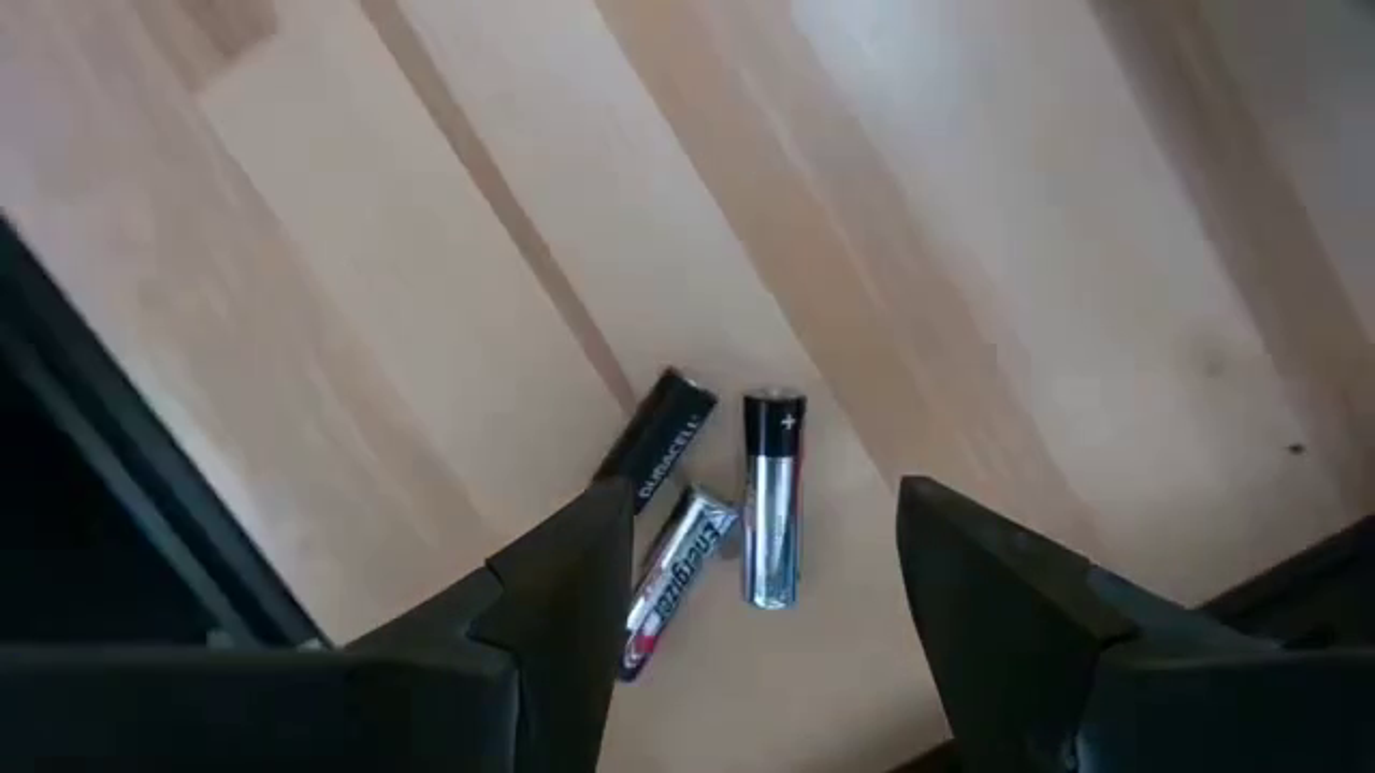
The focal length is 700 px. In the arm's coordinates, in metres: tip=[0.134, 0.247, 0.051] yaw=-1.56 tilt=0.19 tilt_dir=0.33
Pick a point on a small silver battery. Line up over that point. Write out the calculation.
Small silver battery: pixel (776, 406)
Where the gripper would land: (759, 437)
Offset right in the image: about 0.003 m
Offset up in the image: about 0.007 m
Image right, in the arm's axes = (cos(yaw), sin(yaw)) = (cos(-1.56), sin(-1.56)) = (0.011, -1.000)
Image up, in the arm's axes = (-sin(yaw), cos(yaw)) = (1.000, 0.011)
Move = offset right * image right + offset up * image up = 0.003 * (0.011, -1.000) + 0.007 * (1.000, 0.011) = (0.007, -0.003) m
New position = tip + move = (0.134, 0.247) + (0.007, -0.003) = (0.141, 0.244) m
Distance to move = sqrt(0.007^2 + (-0.003)^2) = 0.008 m
Already lined up (within 0.02 m)? 0.008 < 0.02, so yes
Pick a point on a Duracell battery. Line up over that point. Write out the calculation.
Duracell battery: pixel (675, 406)
Where the gripper would land: (759, 437)
Offset right in the image: about -0.019 m
Offset up in the image: about 0.006 m
Image right, in the arm's axes = (cos(yaw), sin(yaw)) = (cos(-1.56), sin(-1.56)) = (0.011, -1.000)
Image up, in the arm's axes = (-sin(yaw), cos(yaw)) = (1.000, 0.011)
Move = offset right * image right + offset up * image up = -0.019 * (0.011, -1.000) + 0.006 * (1.000, 0.011) = (0.006, 0.019) m
New position = tip + move = (0.134, 0.247) + (0.006, 0.019) = (0.140, 0.266) m
Distance to move = sqrt(0.006^2 + 0.019^2) = 0.01992 m
Already lined up (within 0.02 m)? 0.01992 < 0.02, so yes
